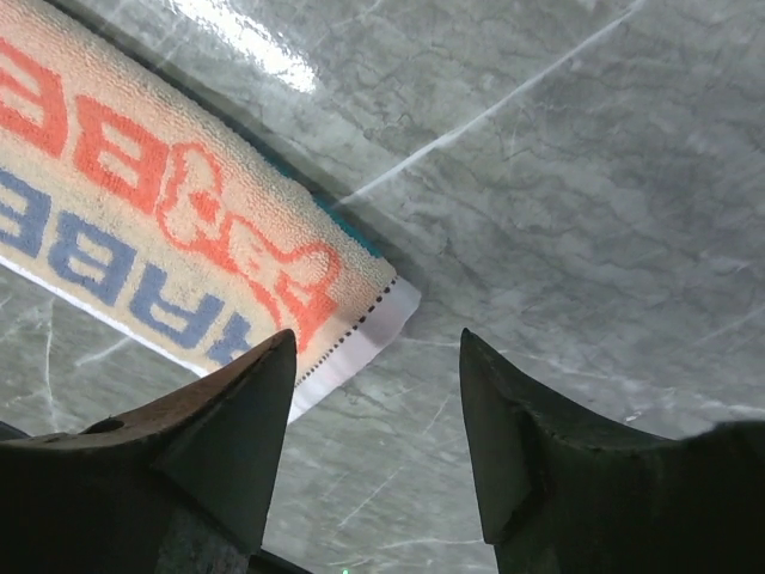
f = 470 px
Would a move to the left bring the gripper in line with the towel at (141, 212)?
Yes
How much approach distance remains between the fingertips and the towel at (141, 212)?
0.063 m
